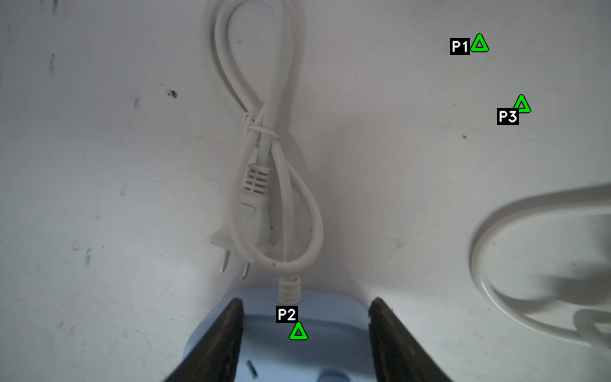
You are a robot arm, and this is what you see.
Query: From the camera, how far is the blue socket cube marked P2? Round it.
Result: Around 9 cm.
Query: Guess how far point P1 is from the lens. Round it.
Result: Around 12 cm.
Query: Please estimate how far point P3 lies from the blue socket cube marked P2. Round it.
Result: Around 16 cm.
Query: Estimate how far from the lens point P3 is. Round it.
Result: Around 11 cm.
